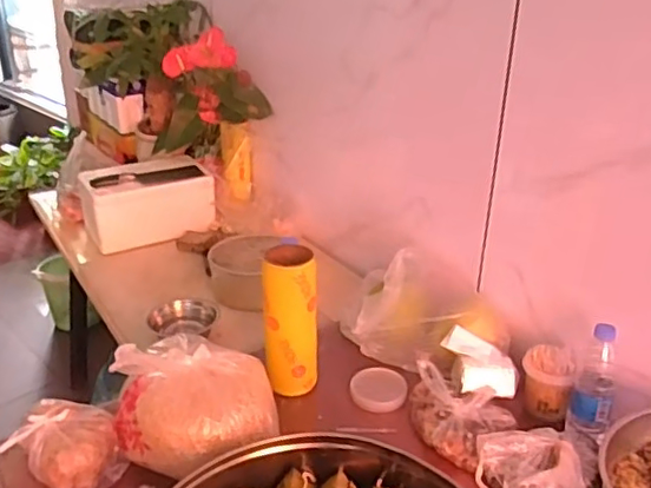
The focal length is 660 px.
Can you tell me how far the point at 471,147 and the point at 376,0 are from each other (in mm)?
378

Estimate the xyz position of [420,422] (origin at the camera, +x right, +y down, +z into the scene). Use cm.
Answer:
(15.7, 29.6, 109.6)

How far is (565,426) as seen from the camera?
111.8 cm

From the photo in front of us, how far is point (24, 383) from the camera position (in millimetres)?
2486

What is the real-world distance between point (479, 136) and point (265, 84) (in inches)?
32.05

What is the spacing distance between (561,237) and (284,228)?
35.15 inches

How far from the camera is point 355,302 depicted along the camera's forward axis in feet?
4.594

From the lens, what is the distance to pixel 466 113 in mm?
1257

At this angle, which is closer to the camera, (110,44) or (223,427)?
(223,427)

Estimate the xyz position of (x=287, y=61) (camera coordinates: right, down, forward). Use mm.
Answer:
(-102, -483, 1754)

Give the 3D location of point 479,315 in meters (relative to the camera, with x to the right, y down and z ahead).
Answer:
(0.290, 0.134, 1.245)

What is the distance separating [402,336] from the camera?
1267 millimetres

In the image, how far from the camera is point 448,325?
125.6 cm

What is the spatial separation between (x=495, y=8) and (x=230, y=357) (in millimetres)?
745

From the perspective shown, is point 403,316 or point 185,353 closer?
point 185,353

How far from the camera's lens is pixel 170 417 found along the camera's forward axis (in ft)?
3.121

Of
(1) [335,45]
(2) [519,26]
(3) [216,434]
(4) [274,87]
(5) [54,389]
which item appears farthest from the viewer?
(5) [54,389]

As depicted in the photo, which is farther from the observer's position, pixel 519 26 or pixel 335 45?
pixel 335 45

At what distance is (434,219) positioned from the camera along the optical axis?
141.4cm

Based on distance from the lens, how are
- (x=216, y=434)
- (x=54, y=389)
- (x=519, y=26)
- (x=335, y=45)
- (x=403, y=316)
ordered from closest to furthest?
(x=216, y=434) → (x=519, y=26) → (x=403, y=316) → (x=335, y=45) → (x=54, y=389)

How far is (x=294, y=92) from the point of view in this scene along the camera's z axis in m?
1.778

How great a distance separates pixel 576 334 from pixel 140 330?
92.1 centimetres

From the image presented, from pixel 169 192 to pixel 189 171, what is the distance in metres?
0.090
